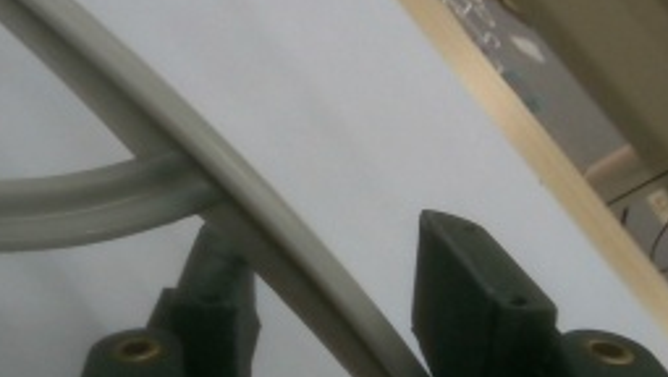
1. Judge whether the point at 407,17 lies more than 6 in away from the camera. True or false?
True.
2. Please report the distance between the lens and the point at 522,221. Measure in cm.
27.1 cm.
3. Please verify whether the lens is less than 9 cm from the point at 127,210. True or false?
True.
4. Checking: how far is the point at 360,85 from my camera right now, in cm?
25.0 cm.
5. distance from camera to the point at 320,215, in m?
0.193 m.
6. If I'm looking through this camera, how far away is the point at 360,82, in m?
0.250 m.
